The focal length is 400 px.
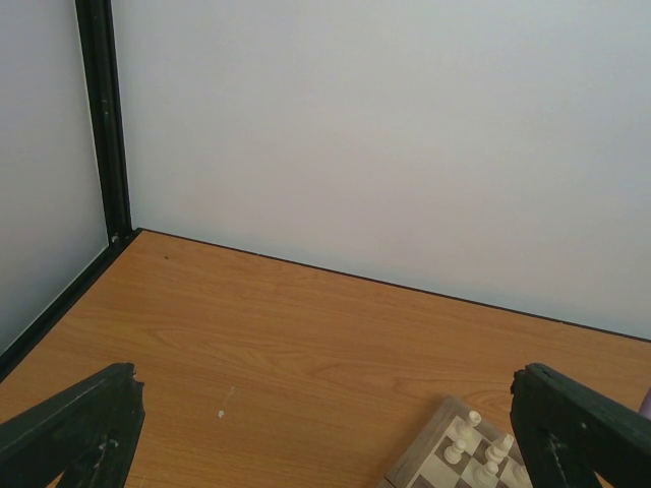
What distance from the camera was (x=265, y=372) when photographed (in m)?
0.476

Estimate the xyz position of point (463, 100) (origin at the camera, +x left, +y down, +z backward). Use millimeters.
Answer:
(-183, -189, -515)

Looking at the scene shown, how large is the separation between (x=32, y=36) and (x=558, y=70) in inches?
23.97

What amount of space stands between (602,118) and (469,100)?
0.570 feet

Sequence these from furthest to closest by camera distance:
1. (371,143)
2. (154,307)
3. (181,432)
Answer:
(371,143) → (154,307) → (181,432)

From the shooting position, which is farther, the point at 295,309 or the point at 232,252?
the point at 232,252

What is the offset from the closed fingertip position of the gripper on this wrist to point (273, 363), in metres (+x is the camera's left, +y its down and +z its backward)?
(0.062, 0.111, -0.394)

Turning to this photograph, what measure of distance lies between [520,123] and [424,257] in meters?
0.245

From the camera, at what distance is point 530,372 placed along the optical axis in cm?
8.7

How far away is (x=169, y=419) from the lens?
0.405m

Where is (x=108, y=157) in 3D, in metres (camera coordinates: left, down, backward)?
(0.320, -0.132, -0.591)

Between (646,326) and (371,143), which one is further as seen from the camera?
(646,326)

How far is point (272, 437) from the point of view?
1.348ft

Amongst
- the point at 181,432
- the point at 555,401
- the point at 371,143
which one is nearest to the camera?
the point at 555,401

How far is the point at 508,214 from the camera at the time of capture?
598mm

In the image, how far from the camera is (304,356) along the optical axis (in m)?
0.508

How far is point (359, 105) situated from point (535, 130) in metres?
0.237

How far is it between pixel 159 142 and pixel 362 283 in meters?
0.383

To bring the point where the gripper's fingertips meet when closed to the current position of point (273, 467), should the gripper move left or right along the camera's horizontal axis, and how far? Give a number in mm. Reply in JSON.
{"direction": "left", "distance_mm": 49}

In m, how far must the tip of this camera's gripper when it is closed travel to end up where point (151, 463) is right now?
0.359

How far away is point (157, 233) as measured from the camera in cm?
66.3

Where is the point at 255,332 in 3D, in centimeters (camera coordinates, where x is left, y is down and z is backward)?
(8.7, 11.5, -52.4)

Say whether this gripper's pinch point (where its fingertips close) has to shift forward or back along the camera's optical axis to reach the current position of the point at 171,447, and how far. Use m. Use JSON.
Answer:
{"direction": "forward", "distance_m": 0.287}

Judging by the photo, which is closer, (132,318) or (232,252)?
(132,318)

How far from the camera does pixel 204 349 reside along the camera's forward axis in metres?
0.486

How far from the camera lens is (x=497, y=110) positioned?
1.697 ft

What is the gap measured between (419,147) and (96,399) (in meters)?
0.538
